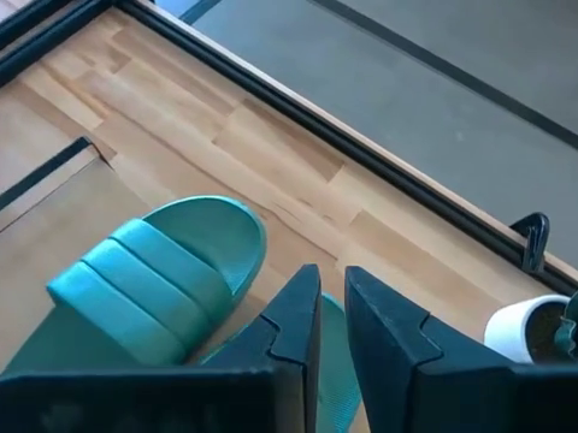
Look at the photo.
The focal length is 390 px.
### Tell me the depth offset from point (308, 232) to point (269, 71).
Around 1.28 meters deeper.

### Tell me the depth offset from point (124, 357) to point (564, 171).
Around 1.34 meters deeper.

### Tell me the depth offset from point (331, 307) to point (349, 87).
Around 1.47 meters deeper.

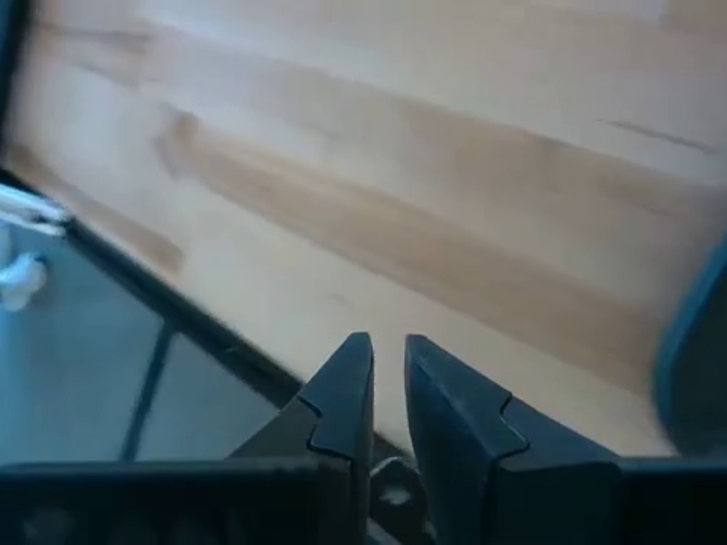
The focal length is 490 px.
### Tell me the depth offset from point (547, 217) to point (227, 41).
Around 0.09 meters deeper.

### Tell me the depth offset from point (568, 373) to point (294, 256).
Around 0.07 meters deeper.

